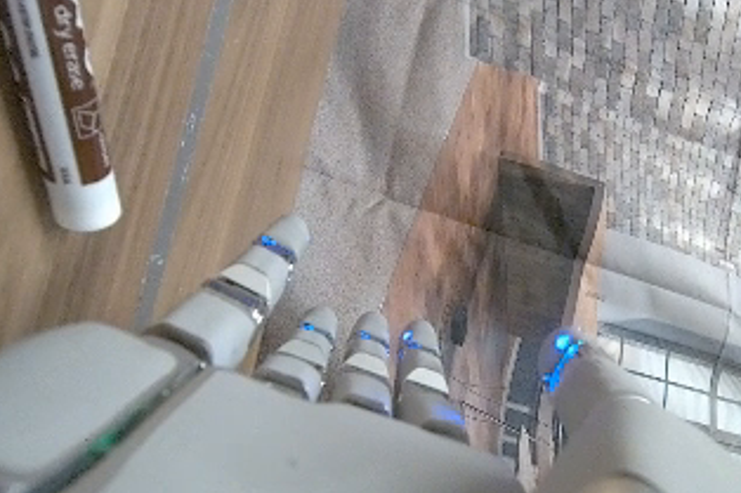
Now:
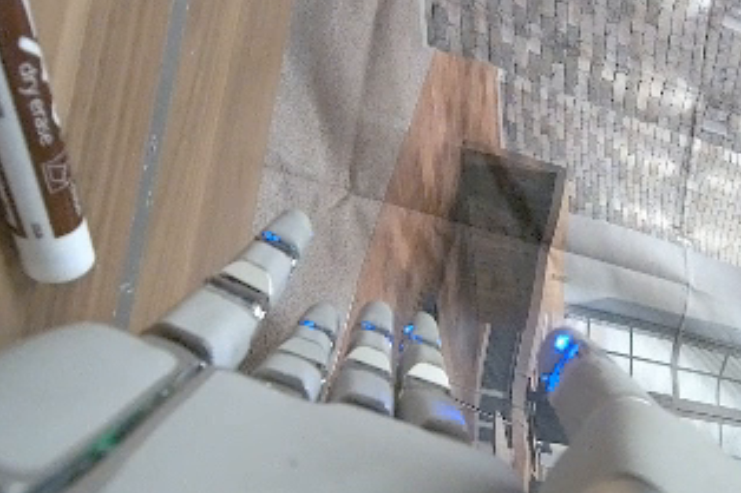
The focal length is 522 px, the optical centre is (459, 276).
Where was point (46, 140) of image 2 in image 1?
[77, 85]
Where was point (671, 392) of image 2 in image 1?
[708, 422]
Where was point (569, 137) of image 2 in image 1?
[610, 153]
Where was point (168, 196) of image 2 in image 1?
[204, 177]
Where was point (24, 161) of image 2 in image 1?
[56, 104]
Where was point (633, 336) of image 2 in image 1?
[669, 360]
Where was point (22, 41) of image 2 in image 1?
out of view
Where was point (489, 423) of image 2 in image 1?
[514, 438]
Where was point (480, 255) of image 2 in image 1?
[513, 267]
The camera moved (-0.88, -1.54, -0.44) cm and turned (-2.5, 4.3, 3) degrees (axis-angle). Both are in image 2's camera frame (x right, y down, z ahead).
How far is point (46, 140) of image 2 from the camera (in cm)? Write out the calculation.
In image 1: (77, 85)
Lens distortion: small, but non-square pixels can throw off triangulation
Estimated depth ≈ 13.6 cm
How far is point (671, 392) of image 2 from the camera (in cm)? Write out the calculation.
In image 1: (708, 422)
Lens distortion: small, but non-square pixels can throw off triangulation
Estimated depth ≈ 62.0 cm
